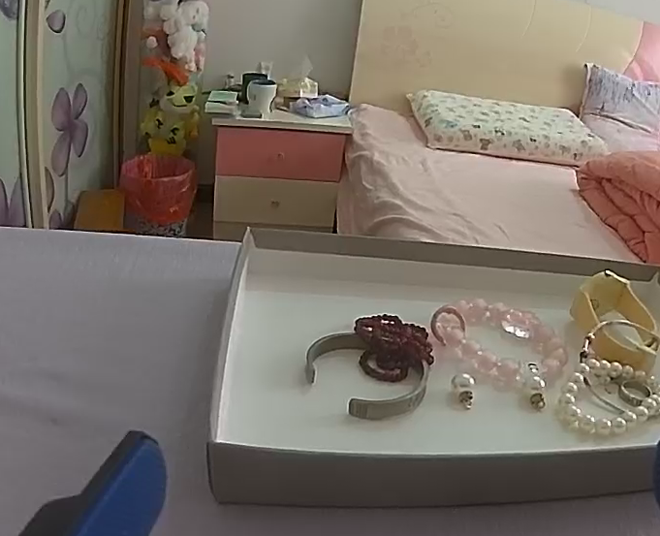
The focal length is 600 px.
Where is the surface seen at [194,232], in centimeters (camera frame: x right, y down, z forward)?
(-51.3, -13.4, 220.5)

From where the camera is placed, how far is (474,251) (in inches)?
16.45

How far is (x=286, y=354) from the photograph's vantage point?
1.097 ft

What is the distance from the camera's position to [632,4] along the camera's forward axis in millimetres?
2125

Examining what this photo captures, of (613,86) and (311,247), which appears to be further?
(613,86)

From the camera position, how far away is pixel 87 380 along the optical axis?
296 mm

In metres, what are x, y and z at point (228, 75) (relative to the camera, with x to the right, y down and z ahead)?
(-0.402, -0.731, 2.175)

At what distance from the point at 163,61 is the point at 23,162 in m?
0.752

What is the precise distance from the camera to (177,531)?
0.722ft

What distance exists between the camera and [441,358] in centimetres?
34.5

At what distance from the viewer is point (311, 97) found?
2061mm

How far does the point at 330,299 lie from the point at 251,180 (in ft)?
5.490

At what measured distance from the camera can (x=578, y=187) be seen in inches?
65.38

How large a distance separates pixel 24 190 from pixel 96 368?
51.32 inches

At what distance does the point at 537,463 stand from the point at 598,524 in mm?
50

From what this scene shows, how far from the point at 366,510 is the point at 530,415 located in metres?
0.116

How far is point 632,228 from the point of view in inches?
54.30

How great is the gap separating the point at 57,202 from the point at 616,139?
1.945 meters

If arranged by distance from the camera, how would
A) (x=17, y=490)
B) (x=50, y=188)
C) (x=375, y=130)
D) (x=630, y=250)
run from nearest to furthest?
1. (x=17, y=490)
2. (x=630, y=250)
3. (x=50, y=188)
4. (x=375, y=130)

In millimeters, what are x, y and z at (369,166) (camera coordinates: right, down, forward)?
(113, -298, 1725)

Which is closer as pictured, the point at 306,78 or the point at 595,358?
the point at 595,358

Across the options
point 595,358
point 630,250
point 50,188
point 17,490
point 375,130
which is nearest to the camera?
point 17,490

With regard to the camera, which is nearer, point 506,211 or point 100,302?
point 100,302
